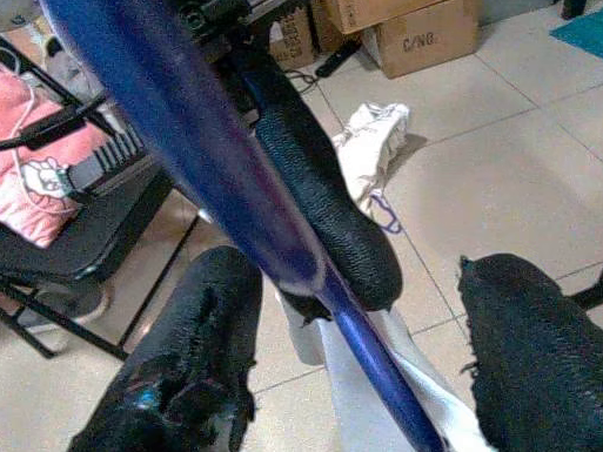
between the spot at (560,404) and the spot at (37,197) which is further from camera

The spot at (37,197) is farther.

In this image, which is closer: the spot at (46,198) or the spot at (236,72)?

I'd say the spot at (236,72).

Is the spot at (106,315) or the spot at (80,215) the nearer one?

That would be the spot at (80,215).

how far the spot at (560,404) from the spot at (46,198)

Roughly 974 mm in a straight line.

What's the distance to the spot at (401,229) from the camera position?

The depth is 1160 mm.

